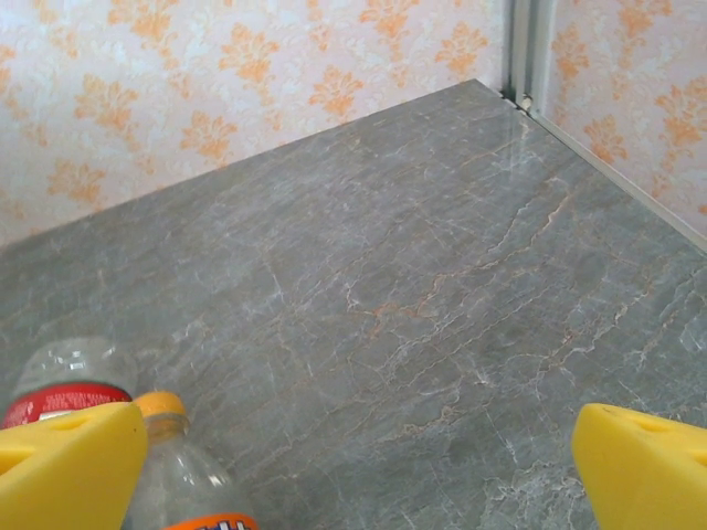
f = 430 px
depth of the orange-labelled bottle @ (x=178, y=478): 19.9cm.
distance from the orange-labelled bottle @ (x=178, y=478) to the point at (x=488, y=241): 24.5cm.
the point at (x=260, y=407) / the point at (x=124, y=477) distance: 18.6cm.
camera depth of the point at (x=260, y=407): 26.6cm.
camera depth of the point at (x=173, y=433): 22.3cm.
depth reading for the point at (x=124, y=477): 8.6cm.
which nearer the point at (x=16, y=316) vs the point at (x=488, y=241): The point at (x=488, y=241).
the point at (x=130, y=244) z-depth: 41.1cm.
